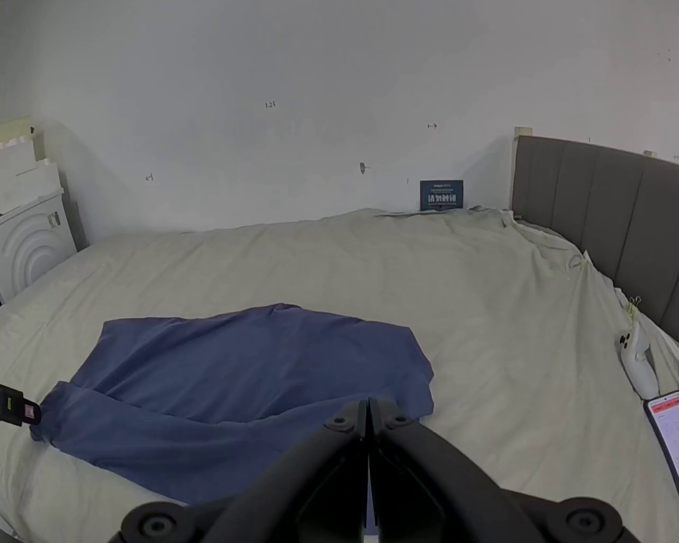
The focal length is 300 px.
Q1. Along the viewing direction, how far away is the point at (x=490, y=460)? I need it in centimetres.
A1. 26.2

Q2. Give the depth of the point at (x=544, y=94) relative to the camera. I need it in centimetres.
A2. 88.3

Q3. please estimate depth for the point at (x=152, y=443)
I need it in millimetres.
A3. 314

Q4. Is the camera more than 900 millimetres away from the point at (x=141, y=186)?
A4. yep

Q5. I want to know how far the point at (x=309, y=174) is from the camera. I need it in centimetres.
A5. 114.3

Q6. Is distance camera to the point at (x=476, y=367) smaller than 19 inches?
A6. yep

